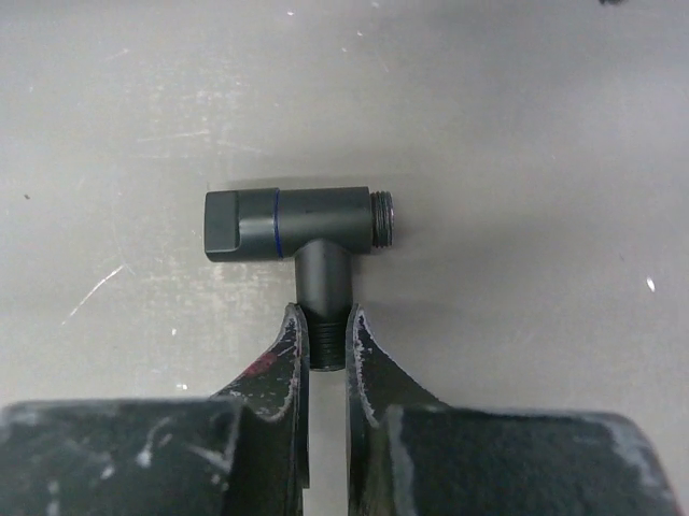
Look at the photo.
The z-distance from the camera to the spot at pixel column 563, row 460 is 3 cm.
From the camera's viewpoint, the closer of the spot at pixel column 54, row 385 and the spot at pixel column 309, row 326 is the spot at pixel column 309, row 326.
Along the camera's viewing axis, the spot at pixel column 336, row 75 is 16 cm out.
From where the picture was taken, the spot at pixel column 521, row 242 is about 16 cm away.
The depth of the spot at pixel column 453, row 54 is 16 cm.
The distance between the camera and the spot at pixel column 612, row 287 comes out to 16 cm.
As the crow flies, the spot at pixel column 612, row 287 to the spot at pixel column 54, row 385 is 22 cm.
